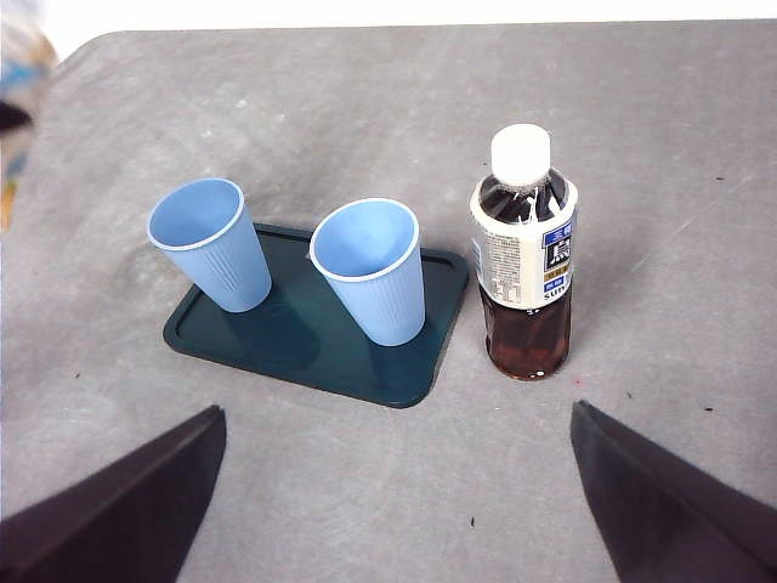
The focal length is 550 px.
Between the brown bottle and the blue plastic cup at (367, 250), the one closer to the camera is the brown bottle.
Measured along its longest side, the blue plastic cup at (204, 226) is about 11.9 cm.
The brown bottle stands 21.1 cm high.
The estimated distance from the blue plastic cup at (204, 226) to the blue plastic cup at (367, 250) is 15.9 cm.
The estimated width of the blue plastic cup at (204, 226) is 7.5 cm.
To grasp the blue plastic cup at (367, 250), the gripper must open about 7.3 cm.
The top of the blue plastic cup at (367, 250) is 10.8 cm above the table.
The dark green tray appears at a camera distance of 49.5 cm.
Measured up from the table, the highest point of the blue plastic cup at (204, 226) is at 10.5 cm.
